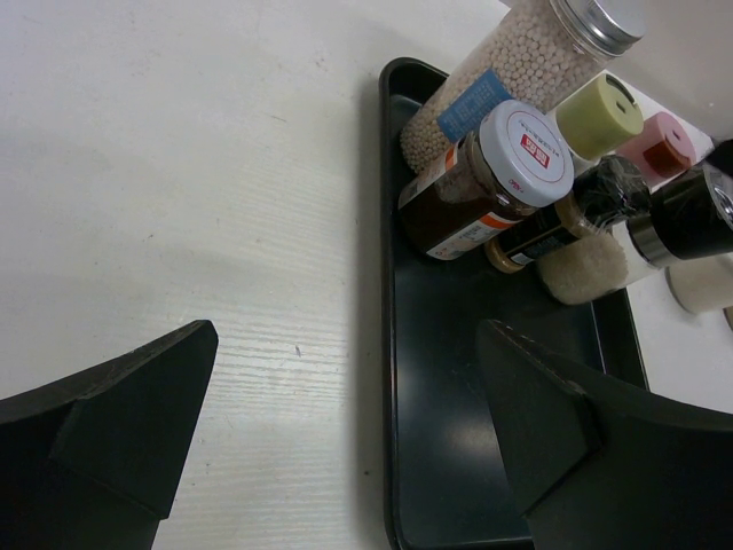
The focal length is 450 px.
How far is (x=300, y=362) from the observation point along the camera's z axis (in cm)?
23.7

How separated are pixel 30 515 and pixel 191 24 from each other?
0.946 feet

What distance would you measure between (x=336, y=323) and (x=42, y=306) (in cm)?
14.0

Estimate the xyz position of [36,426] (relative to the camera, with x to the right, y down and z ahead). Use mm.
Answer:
(-52, 23, 71)

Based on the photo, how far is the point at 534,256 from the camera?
12.38 inches

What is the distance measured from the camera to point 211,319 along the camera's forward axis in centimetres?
22.2

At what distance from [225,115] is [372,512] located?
23.8 cm

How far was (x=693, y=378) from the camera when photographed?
0.426 m

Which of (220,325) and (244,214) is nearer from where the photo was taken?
(220,325)

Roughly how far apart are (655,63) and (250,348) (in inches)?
26.28

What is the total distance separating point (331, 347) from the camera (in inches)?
9.82

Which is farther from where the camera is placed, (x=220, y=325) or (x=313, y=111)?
(x=313, y=111)

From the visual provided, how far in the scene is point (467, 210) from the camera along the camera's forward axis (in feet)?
0.834

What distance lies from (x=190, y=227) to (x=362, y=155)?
0.436ft

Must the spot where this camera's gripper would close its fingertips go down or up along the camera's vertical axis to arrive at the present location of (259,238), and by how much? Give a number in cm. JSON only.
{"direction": "up", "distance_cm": 4.0}

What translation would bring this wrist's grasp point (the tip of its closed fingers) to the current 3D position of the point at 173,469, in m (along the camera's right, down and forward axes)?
(-0.045, 0.034, -0.029)

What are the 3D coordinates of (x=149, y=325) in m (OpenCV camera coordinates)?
(-0.097, 0.021, 0.207)

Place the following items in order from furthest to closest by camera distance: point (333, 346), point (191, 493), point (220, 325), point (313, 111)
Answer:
point (313, 111)
point (333, 346)
point (220, 325)
point (191, 493)

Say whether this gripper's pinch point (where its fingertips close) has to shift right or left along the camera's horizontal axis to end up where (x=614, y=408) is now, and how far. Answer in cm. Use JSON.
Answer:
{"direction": "right", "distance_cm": 4.7}

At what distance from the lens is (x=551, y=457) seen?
91 mm

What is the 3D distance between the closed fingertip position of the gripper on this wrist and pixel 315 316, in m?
0.103

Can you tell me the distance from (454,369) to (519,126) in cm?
14.9

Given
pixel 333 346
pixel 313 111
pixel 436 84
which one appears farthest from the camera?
pixel 436 84

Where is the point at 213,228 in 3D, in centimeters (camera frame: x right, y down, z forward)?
(-7.7, -2.8, 23.9)

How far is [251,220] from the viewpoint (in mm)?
251

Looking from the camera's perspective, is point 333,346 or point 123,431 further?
point 333,346

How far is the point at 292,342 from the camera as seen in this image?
239 mm
